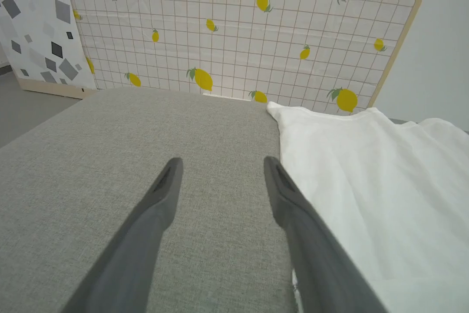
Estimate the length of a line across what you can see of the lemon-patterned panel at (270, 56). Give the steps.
Real span ≈ 129.1 cm
Edges: (86, 56), (394, 56)
Span in pixels = 394 − 86 = 308 px
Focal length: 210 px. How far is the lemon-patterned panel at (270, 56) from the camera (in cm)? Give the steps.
Distance = focal length × real span / span in pixels = 210 × 129.1 / 308 = 88.0 cm
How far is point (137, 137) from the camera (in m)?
0.308
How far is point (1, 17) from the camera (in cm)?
98.9
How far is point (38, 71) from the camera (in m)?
1.149
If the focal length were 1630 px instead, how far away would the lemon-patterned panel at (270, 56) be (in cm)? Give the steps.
Distance = focal length × real span / span in pixels = 1630 × 129.1 / 308 = 683.2 cm
